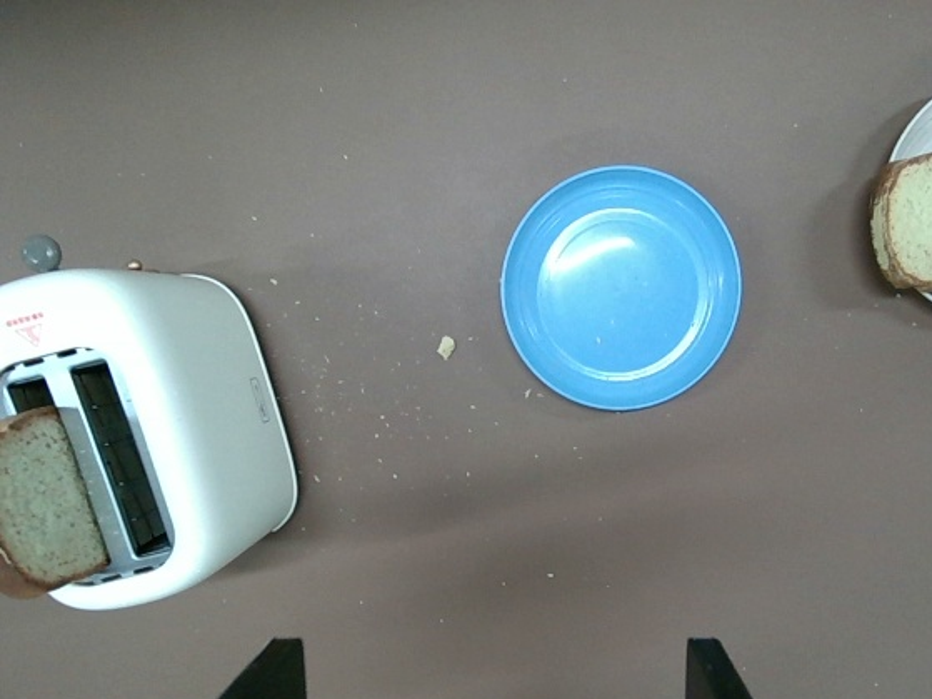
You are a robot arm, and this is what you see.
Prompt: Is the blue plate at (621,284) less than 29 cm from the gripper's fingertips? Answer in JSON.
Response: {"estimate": false}

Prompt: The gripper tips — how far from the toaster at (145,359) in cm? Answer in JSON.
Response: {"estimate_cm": 34.9}

